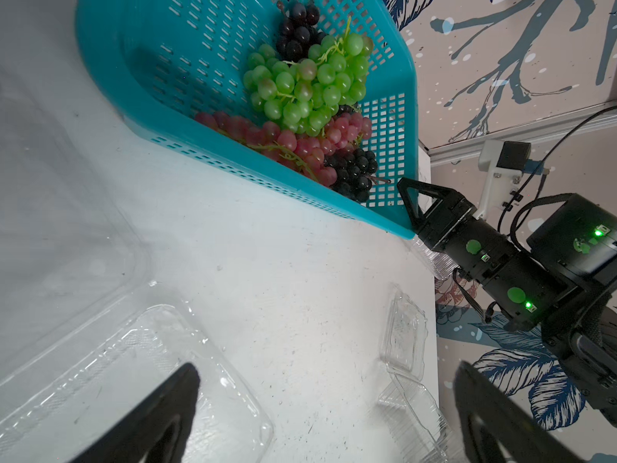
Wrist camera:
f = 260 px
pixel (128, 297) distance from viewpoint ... 20 cm.
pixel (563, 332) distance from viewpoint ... 23 cm.
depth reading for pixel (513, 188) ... 30 cm.
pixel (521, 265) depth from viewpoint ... 26 cm.
